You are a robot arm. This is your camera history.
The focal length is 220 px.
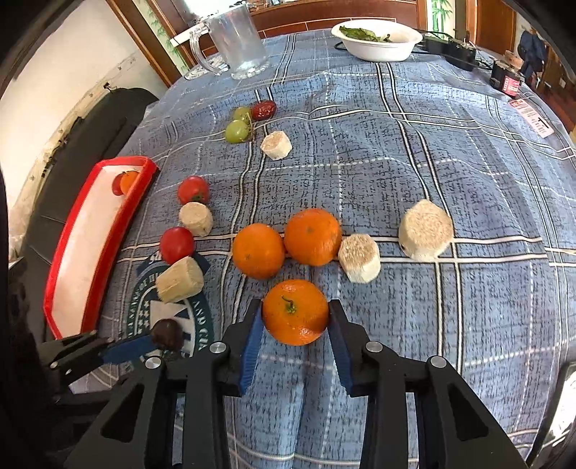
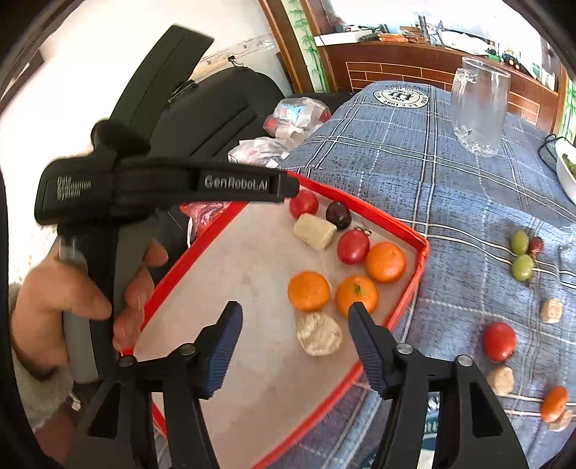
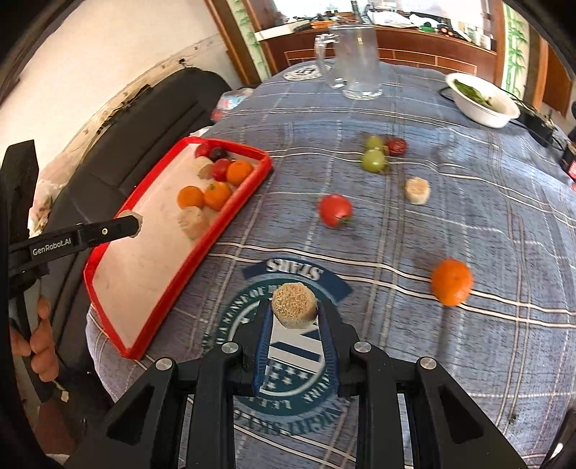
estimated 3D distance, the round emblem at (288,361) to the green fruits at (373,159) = 8.6 inches
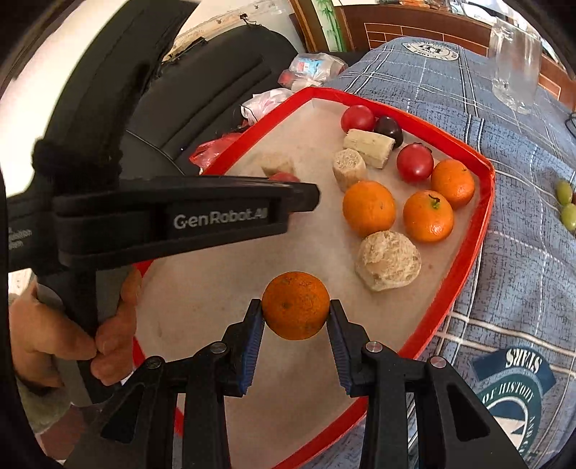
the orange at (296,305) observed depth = 4.0 inches
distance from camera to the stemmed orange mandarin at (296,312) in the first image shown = 4.0 inches
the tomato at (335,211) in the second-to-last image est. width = 1.2 inches
